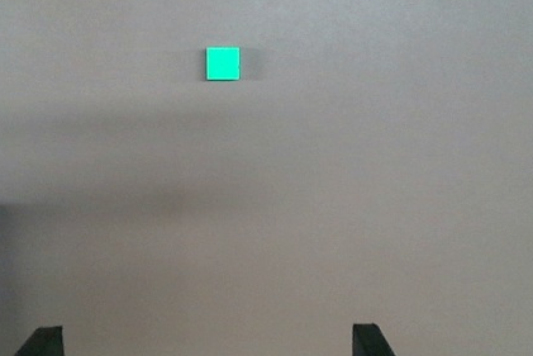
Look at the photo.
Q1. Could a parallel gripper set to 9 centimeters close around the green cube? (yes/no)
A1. yes

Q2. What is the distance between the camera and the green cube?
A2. about 54.8 centimeters

